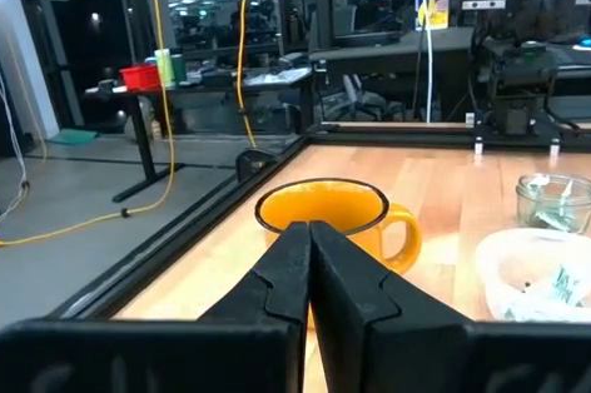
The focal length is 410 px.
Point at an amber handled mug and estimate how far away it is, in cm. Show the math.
Pixel: (344, 203)
Endpoints: (260, 199), (421, 237)
Apparent size = sqrt((421 - 260)^2 + (237 - 199)^2) = 165 px
Real size: about 14.7 cm
Distance = focal length * real size / apparent size = 410 * 14.7 / 165 = 36.5 cm
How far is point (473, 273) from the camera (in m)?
0.383
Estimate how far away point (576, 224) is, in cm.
41.3
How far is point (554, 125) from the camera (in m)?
0.656
